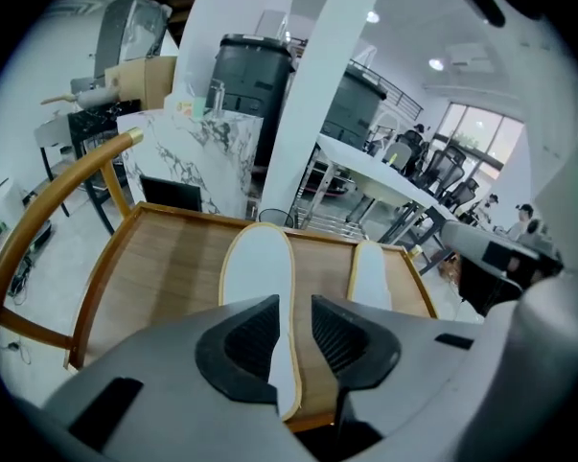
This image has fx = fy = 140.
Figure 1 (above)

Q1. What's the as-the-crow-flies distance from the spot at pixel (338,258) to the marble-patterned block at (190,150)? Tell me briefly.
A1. ~48.2 cm

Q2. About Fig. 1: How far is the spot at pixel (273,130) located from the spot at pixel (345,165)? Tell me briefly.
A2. Best guess: 70.4 cm.

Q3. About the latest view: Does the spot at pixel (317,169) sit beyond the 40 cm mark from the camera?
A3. Yep

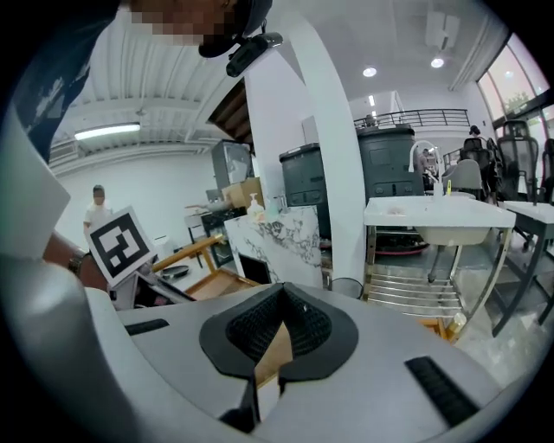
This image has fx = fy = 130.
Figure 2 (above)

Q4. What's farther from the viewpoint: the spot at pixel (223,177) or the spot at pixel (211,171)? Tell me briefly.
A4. The spot at pixel (211,171) is the farther one.

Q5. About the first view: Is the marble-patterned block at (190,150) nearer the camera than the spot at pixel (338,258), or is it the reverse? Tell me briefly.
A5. The spot at pixel (338,258) is closest.

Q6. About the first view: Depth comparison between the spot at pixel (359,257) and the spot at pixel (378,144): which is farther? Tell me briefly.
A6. The spot at pixel (378,144) is further away.

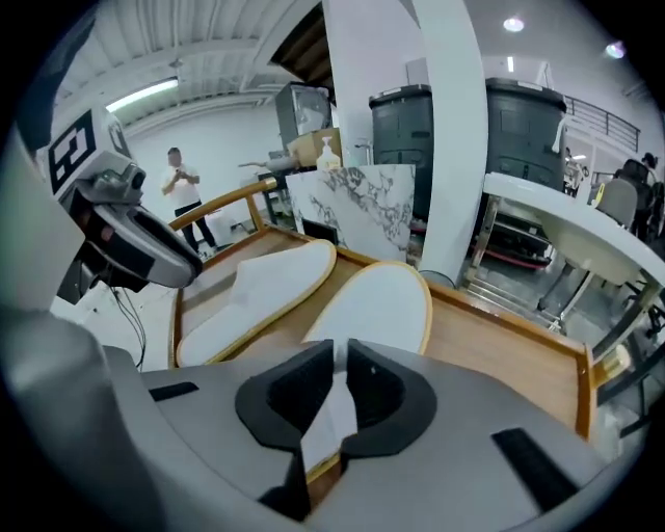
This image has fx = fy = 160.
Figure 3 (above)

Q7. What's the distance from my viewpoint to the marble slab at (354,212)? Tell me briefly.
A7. It's about 49.2 cm away.

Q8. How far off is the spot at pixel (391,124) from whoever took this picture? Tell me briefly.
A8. Roughly 82.8 cm from the viewpoint.

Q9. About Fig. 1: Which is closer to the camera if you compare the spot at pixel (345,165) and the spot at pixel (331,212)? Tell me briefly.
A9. Going with the spot at pixel (345,165).

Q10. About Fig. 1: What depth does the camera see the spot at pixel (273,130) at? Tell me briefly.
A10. About 92.8 cm from the camera.

